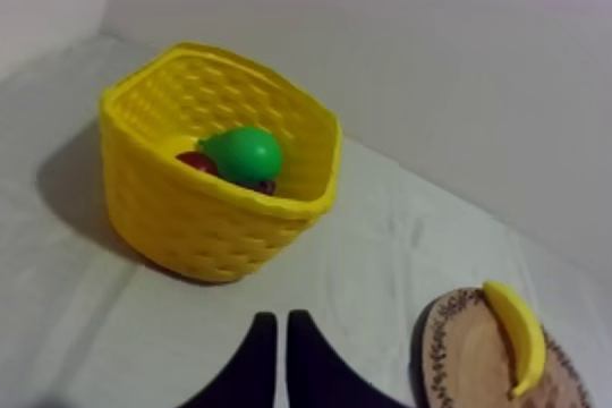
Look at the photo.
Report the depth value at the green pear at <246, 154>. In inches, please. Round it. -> 16 inches, roughly.
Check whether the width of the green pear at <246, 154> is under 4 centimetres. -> No.
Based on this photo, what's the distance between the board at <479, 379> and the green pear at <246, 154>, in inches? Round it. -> Just about 12 inches.
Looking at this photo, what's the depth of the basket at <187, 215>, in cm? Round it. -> Maybe 29 centimetres.
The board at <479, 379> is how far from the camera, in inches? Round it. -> Its depth is about 15 inches.
